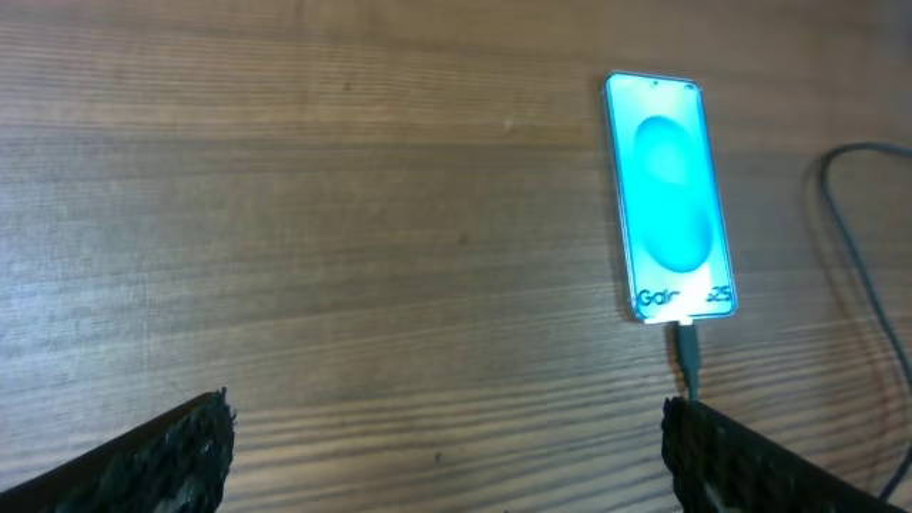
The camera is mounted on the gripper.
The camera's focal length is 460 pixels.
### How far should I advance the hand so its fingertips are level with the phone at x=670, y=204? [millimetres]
183 millimeters

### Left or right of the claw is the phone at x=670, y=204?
Right

